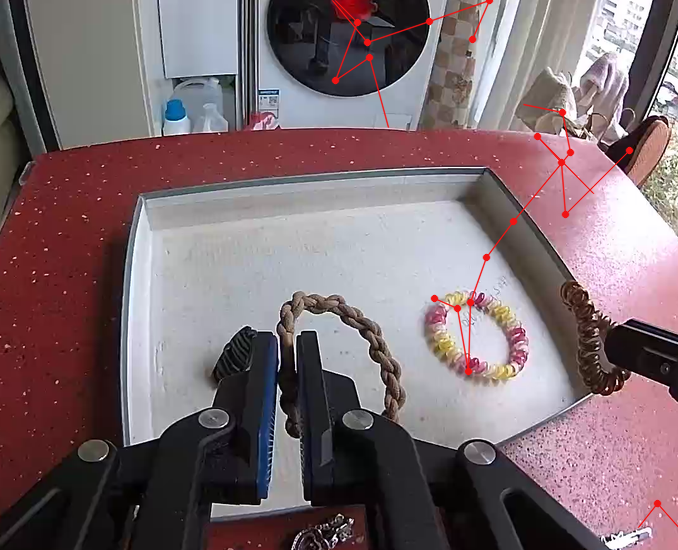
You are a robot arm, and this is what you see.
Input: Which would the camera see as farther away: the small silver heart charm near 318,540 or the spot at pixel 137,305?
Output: the spot at pixel 137,305
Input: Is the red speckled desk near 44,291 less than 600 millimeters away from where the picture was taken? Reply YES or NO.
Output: YES
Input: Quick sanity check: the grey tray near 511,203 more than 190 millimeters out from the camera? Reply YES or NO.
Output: YES
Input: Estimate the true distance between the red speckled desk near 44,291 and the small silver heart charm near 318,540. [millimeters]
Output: 242 millimeters
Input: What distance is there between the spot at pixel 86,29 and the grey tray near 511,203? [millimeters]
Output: 849 millimeters
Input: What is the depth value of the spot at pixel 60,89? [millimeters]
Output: 650 millimeters
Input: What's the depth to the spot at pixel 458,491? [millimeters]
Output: 69 millimeters
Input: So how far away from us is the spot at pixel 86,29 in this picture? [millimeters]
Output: 567 millimeters
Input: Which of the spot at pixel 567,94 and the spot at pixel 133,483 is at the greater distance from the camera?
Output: the spot at pixel 567,94
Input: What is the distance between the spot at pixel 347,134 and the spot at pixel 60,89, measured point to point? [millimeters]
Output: 742 millimeters
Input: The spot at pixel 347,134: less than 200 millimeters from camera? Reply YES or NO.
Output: NO
